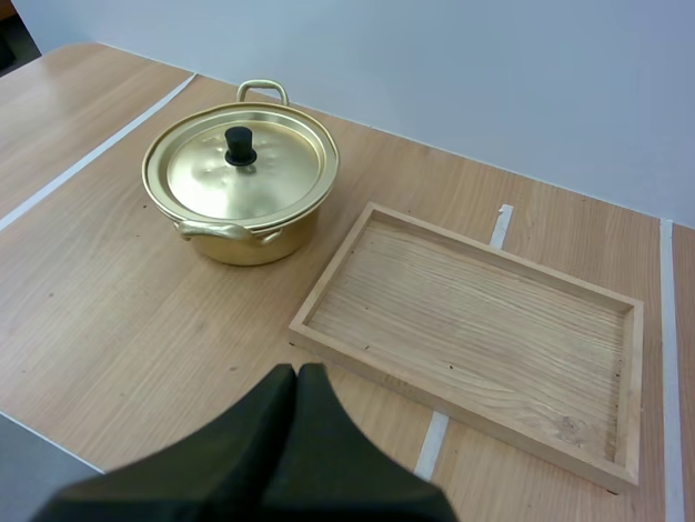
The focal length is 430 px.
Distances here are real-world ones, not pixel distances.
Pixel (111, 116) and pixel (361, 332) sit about 42 centimeters from each other.
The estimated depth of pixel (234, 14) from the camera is 51 centimeters.
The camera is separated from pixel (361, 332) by 35 centimeters.
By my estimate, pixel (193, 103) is 55 centimeters from the camera.
